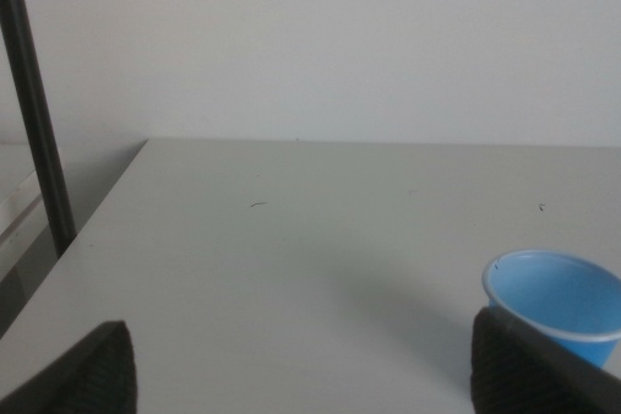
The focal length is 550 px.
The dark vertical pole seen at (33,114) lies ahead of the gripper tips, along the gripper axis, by 32.1 centimetres.
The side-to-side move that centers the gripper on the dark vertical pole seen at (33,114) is 19.6 centimetres left.
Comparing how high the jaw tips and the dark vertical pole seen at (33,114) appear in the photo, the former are lower.
